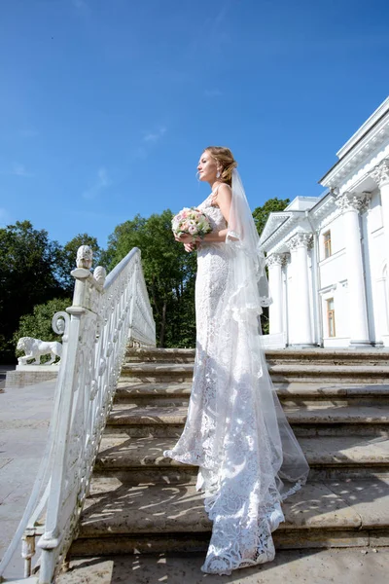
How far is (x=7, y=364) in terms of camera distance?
33062 millimetres

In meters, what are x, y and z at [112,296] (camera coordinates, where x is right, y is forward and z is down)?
(-0.65, 2.56, 0.03)

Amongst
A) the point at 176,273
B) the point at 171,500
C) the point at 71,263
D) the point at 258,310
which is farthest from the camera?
the point at 71,263

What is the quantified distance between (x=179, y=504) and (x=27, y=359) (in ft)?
30.1

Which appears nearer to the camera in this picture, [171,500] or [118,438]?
[171,500]

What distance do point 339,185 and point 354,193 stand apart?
0.97m

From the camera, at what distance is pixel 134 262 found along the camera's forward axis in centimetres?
464

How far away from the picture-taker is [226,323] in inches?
88.1

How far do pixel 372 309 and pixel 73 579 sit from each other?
45.2 ft

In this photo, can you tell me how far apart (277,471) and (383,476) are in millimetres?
818

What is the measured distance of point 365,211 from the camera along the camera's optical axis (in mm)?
13750

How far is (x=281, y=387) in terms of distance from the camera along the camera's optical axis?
3.37 metres

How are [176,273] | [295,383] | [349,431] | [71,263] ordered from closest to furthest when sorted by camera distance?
[349,431] → [295,383] → [176,273] → [71,263]

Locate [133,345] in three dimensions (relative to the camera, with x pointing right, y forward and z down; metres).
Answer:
(-0.94, 5.04, 0.82)

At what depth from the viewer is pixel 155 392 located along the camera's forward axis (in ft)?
10.0

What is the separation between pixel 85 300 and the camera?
1677 millimetres

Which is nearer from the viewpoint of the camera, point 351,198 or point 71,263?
point 351,198

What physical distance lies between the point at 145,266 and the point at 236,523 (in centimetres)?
2952

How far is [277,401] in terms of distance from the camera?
7.91 feet

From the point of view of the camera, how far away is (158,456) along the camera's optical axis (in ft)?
7.02

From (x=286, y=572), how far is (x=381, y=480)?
1091 millimetres

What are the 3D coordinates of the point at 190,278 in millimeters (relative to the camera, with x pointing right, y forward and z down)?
(-455, 33781, -1364)
